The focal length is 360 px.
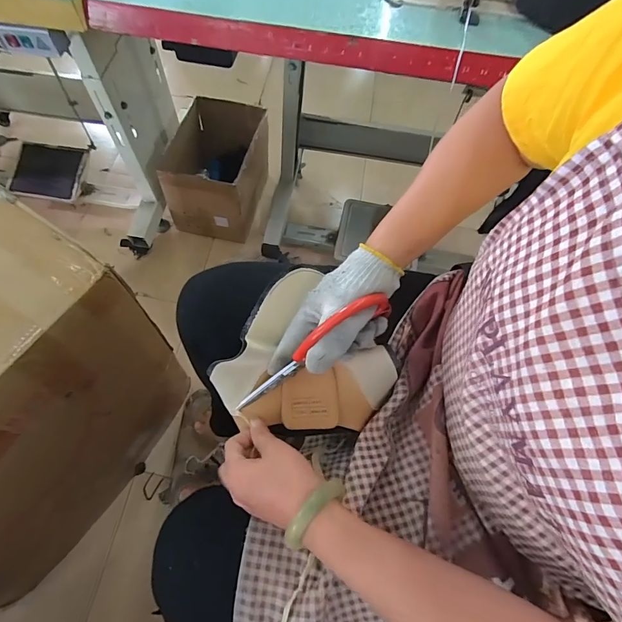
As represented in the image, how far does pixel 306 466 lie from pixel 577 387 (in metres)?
0.209

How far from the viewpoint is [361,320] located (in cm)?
33.8

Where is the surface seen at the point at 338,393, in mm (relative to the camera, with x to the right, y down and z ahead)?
(26, 88, 404)

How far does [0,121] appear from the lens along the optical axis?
1.290 m

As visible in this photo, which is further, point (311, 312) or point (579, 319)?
point (311, 312)

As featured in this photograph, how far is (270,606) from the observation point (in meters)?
0.323

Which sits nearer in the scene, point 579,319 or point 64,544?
point 579,319

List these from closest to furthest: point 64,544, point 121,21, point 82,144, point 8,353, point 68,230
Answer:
point 8,353
point 121,21
point 64,544
point 68,230
point 82,144

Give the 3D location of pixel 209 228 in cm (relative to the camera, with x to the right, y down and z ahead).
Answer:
(-35.3, -28.4, 118.6)

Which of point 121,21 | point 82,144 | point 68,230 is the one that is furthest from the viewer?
point 82,144

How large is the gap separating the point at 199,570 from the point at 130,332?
0.386 metres

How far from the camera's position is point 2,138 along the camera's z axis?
1314 millimetres

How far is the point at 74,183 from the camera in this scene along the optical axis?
45.46 inches

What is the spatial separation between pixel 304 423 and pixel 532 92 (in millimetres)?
354

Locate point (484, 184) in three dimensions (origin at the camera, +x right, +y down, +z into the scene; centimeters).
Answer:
(16.6, -12.5, 37.1)

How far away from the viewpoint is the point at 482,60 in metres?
0.534

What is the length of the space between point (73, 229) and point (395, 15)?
1.163 metres

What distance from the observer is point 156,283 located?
44.76 inches

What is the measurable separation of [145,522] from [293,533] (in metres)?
0.823

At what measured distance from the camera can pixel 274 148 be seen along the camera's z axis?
1210mm

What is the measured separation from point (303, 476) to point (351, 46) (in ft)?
1.895

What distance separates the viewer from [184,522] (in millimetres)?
409

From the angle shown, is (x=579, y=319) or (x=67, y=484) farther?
(x=67, y=484)
